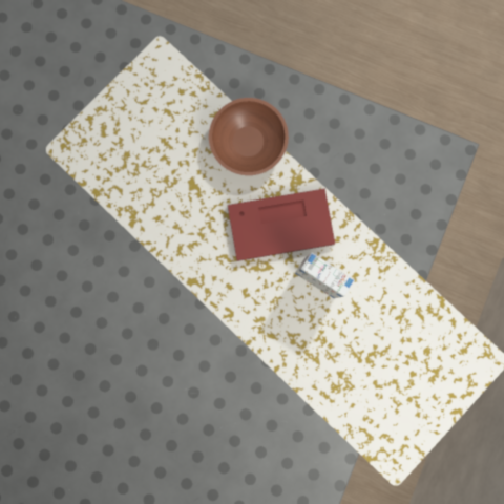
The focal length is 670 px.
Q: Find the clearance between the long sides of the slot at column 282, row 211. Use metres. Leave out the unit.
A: 0.02
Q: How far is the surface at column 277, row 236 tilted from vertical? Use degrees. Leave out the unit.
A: 90
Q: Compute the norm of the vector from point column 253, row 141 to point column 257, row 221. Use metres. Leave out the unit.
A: 0.11
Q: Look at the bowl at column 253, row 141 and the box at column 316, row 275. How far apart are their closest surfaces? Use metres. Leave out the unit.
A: 0.13
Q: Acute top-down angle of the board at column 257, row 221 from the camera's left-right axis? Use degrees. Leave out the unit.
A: 10
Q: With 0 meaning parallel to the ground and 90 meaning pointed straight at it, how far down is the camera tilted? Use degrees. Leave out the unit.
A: 84
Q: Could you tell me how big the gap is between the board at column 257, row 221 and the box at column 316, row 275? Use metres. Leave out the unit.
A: 0.01
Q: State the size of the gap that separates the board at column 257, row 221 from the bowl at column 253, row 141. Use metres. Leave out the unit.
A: 0.03
